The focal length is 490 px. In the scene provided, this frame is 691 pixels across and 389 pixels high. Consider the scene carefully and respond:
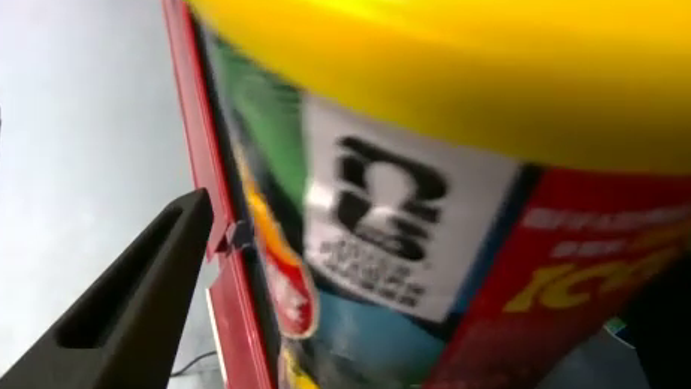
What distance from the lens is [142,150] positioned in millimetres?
1528

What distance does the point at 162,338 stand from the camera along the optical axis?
3.65 inches

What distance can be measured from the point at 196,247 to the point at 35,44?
2.130 meters

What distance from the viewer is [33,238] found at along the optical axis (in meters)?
1.334

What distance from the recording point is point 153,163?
1.494m

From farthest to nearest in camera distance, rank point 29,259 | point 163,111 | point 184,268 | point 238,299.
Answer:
point 163,111
point 29,259
point 238,299
point 184,268

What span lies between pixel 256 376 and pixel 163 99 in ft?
5.250

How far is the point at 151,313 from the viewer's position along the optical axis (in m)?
0.088

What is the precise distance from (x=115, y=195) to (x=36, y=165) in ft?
0.951

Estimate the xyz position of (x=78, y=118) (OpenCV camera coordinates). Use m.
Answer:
(-0.862, -0.242, 1.608)

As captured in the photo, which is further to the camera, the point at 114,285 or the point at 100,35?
the point at 100,35

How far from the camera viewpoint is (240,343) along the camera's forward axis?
23.6cm

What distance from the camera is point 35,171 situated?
58.02 inches

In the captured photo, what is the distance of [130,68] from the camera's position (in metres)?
1.765

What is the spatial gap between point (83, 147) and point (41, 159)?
12.2 cm

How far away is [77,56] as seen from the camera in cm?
180.2

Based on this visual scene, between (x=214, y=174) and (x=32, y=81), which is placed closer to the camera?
(x=214, y=174)

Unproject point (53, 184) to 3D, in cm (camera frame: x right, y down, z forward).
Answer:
(-85.5, -2.6, 144.6)

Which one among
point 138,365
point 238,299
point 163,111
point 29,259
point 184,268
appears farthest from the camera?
point 163,111

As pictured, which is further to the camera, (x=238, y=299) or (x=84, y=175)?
(x=84, y=175)

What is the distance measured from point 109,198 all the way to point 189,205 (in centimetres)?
145.7

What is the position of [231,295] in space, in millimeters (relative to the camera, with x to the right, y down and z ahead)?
(-59, 52, 249)

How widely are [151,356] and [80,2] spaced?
7.608 ft
